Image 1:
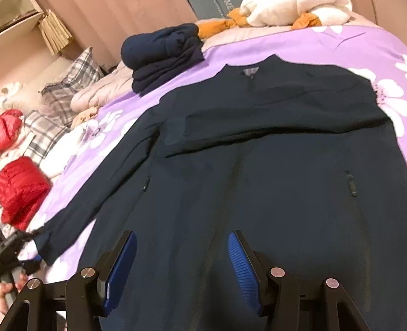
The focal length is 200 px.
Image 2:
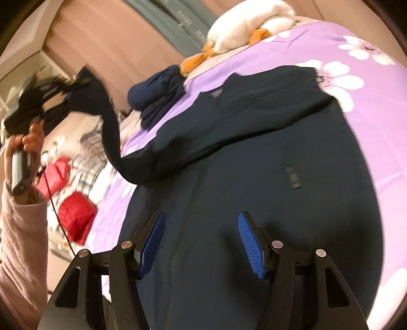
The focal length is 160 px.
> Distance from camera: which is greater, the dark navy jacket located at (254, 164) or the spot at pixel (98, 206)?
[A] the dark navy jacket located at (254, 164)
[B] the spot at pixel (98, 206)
[B]
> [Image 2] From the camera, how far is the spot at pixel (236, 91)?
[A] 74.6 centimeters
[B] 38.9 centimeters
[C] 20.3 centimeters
[B]
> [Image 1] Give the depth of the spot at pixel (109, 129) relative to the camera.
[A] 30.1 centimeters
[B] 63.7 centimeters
[B]
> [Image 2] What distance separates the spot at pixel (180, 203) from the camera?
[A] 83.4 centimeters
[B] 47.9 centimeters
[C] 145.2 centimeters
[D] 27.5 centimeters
[D]
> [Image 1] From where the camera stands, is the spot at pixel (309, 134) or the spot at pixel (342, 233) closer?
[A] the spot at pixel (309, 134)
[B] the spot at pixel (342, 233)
[B]
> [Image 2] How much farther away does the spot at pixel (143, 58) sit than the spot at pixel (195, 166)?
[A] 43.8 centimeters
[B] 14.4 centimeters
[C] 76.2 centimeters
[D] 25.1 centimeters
[C]
